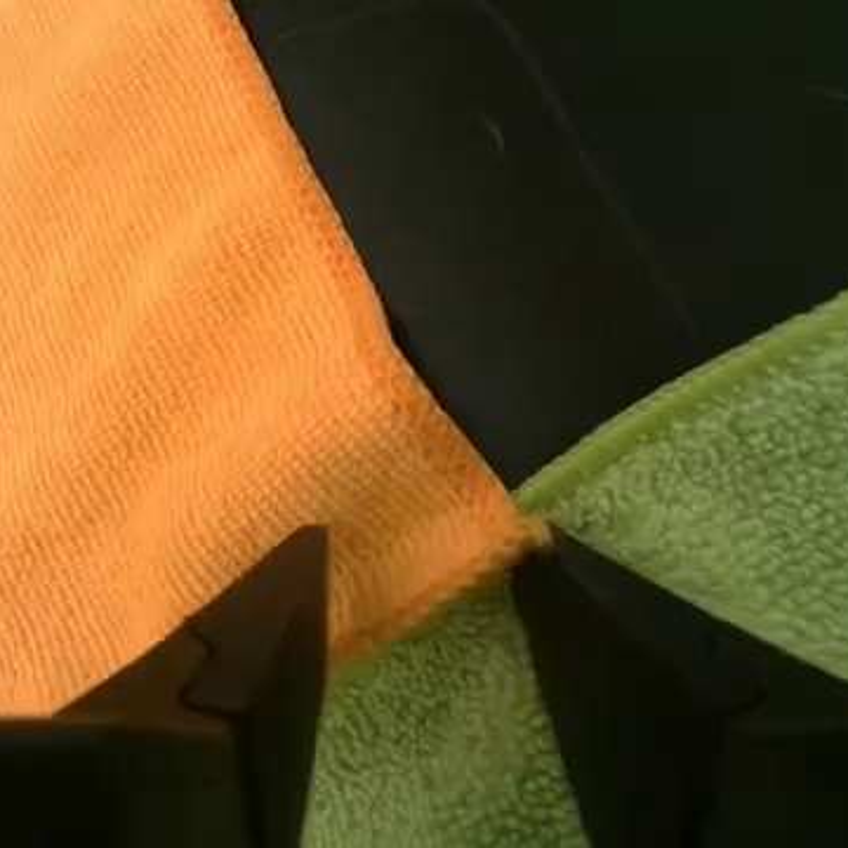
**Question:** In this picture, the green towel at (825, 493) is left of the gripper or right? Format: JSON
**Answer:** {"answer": "right"}

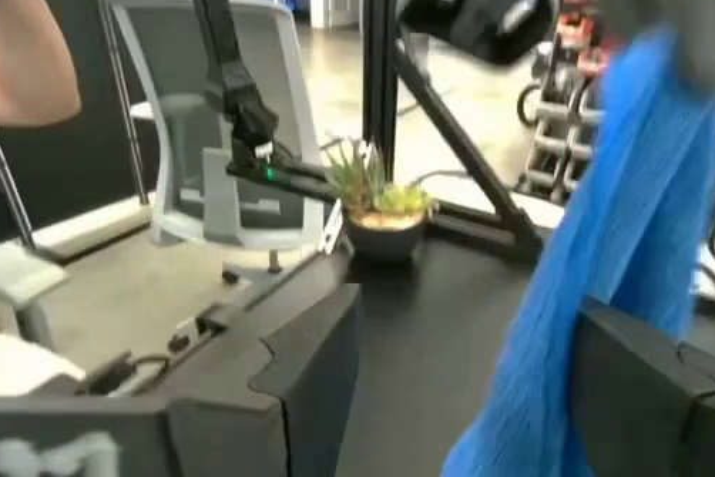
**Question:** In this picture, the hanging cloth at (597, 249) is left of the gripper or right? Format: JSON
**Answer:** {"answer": "right"}

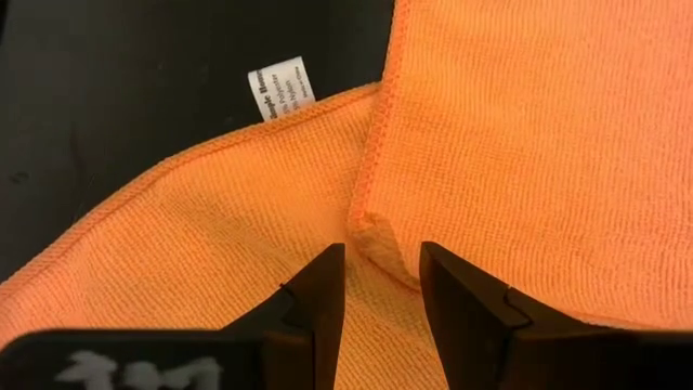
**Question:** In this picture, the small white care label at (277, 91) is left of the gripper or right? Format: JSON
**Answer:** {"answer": "left"}

